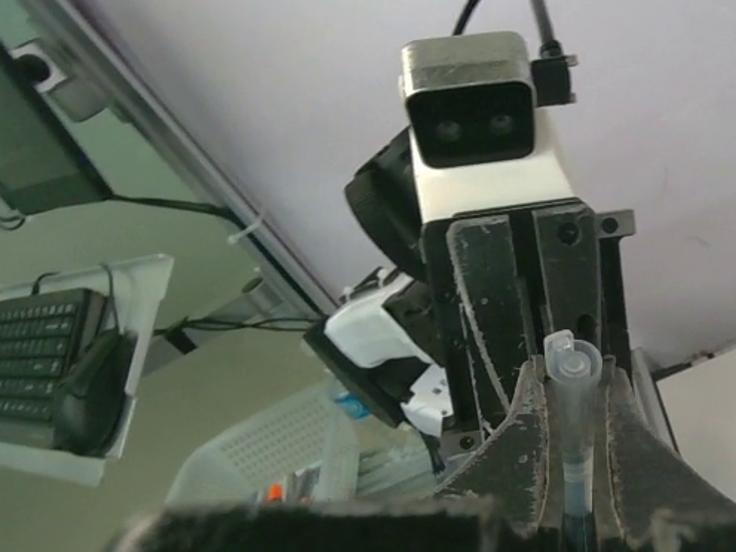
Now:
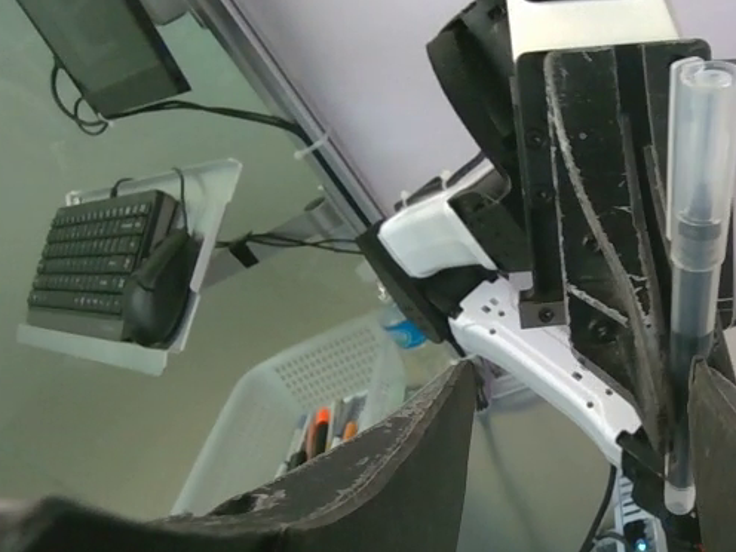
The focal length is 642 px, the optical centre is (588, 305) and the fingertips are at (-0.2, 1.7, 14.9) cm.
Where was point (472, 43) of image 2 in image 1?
[387, 180]
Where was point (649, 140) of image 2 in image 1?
[544, 300]
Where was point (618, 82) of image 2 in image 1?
[513, 249]
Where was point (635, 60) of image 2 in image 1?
[528, 227]
